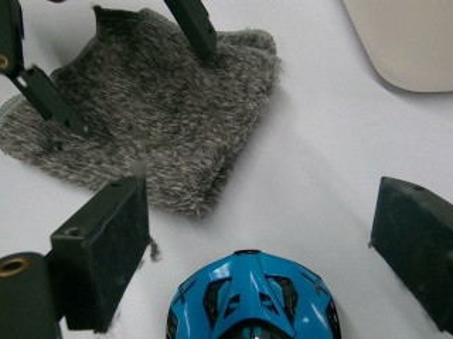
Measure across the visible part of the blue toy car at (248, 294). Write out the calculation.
True size ≈ 6.3 cm
Edges: (174, 294), (330, 294)
Size in the image = 330 - 174 = 156 px
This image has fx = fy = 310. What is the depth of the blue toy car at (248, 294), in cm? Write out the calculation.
Distance = focal length × true size / size in the image = 310 × 6.3 / 156 = 12.5 cm
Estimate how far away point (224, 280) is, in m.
0.131
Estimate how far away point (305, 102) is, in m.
0.207
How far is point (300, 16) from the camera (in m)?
0.260
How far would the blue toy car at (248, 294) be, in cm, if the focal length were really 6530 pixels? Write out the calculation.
Distance = focal length × true size / size in the image = 6530 × 6.3 / 156 = 263.7 cm
